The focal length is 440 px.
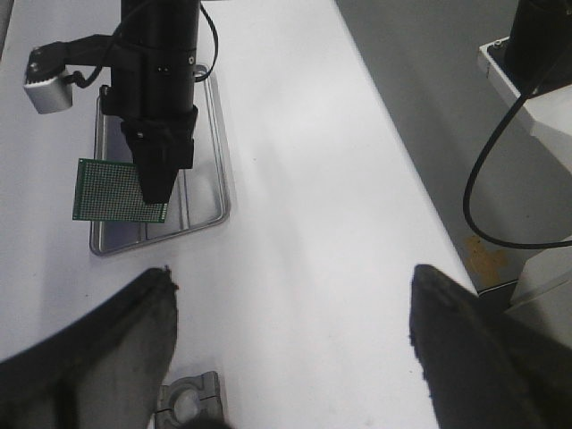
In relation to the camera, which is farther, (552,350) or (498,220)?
(498,220)

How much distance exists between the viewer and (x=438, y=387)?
0.318ft

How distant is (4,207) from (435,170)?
3.590ft

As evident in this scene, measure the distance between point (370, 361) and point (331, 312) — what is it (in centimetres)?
4.9

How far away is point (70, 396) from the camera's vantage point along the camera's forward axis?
0.222 ft

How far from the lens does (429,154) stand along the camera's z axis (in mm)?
1318

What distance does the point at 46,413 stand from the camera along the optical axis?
6.2 centimetres

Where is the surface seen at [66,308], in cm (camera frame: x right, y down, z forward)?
(-20.8, 10.8, 41.8)

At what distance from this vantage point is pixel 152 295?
0.10 meters

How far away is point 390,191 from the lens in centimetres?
41.5

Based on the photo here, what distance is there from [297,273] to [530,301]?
0.57 meters

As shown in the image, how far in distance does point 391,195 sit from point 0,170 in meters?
0.46

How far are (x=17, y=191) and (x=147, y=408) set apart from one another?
0.50 metres

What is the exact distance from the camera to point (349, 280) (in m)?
0.38

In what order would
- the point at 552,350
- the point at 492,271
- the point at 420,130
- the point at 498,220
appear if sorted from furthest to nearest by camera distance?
the point at 420,130, the point at 498,220, the point at 492,271, the point at 552,350

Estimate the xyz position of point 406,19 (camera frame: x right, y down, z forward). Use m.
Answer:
(0.442, -0.648, 1.631)

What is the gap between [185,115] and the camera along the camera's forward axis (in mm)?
356

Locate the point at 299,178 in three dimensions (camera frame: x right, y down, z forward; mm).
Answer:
(13, -17, 444)

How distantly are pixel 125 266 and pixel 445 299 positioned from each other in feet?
1.28

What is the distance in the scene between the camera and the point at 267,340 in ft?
1.20

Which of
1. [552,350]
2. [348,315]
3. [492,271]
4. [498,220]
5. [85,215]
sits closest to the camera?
[552,350]

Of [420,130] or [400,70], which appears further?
[400,70]

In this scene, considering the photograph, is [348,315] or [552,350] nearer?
[552,350]
